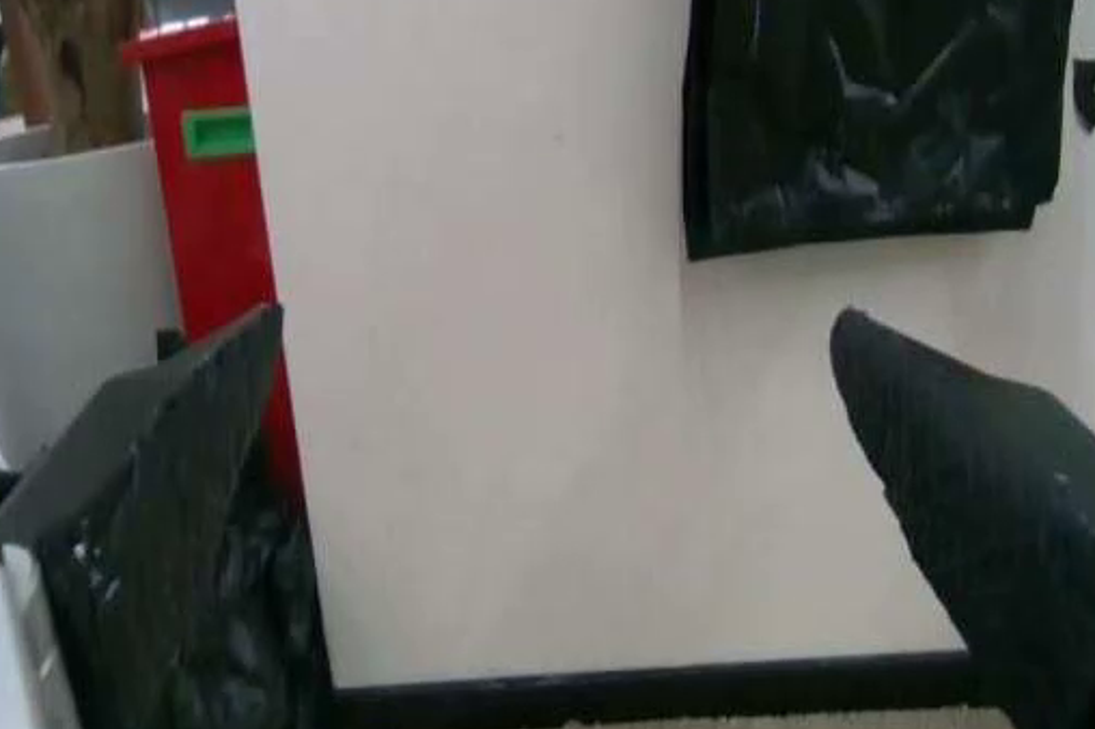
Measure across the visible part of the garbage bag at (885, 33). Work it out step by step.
Physical size ≈ 30.1 cm
Edges: (690, 33), (1065, 33)
Size in pixels = 1065 − 690 = 375 px
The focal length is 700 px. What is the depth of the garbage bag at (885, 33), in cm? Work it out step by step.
Depth = focal length × physical size / size in pixels = 700 × 30.1 / 375 = 56.2 cm
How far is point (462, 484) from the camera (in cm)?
70.4
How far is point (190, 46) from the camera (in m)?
0.724
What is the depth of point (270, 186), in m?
0.633
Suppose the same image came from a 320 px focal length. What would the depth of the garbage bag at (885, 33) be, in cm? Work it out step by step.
Depth = focal length × physical size / size in pixels = 320 × 30.1 / 375 = 25.7 cm
